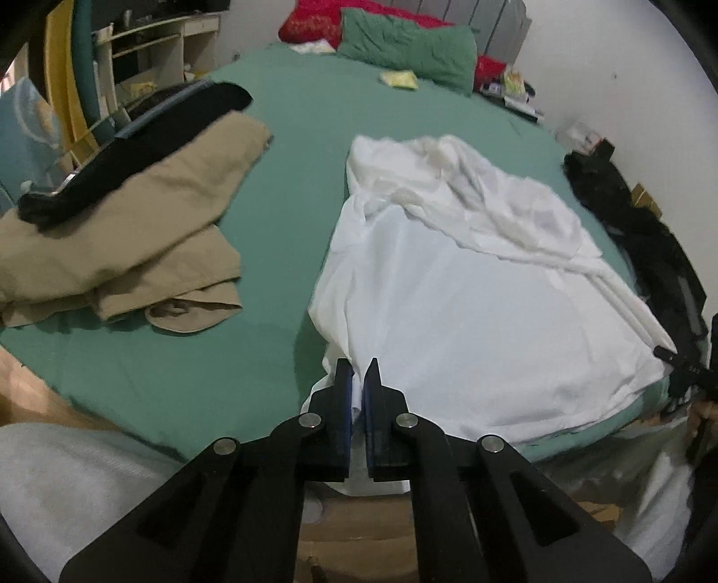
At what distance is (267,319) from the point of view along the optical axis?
0.20 m

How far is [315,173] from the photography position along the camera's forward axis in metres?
0.32

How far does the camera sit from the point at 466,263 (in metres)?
0.25

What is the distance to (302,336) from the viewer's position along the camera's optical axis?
20.0 cm

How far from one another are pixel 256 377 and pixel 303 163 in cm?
27.0

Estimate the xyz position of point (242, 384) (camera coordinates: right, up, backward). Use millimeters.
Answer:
(-77, -62, -170)

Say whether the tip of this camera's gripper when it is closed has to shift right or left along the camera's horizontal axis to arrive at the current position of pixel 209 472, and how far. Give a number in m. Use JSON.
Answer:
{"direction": "left", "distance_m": 0.035}

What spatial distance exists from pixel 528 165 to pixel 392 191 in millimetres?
534

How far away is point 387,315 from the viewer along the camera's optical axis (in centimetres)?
19.4

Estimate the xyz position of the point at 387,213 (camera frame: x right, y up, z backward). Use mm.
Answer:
(31, 77, -260)

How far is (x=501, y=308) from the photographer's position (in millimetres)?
231

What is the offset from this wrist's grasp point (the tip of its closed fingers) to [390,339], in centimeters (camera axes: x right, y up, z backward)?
(2.4, 0.3, -5.8)

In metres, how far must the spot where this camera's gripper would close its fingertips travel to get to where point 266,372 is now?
0.08

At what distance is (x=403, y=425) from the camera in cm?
7.1

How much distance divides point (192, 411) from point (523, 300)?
303 mm

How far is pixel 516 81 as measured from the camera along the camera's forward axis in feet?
3.15

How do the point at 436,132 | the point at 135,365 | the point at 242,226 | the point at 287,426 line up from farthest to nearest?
the point at 436,132 → the point at 242,226 → the point at 135,365 → the point at 287,426

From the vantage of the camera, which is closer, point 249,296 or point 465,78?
point 249,296

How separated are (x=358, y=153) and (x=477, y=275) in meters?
0.23

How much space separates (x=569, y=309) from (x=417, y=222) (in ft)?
0.69

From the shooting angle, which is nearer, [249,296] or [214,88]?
[249,296]

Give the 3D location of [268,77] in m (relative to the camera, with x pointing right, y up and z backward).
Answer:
(-0.233, 0.576, -0.546)

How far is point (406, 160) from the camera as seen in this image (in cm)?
33.6

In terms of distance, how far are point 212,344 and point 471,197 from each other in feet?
1.05

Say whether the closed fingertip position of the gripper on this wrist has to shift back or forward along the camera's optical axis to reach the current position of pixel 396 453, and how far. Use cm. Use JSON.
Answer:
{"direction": "back", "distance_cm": 6.6}

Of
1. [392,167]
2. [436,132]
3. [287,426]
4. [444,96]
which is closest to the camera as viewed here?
[287,426]

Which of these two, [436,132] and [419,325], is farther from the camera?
[436,132]
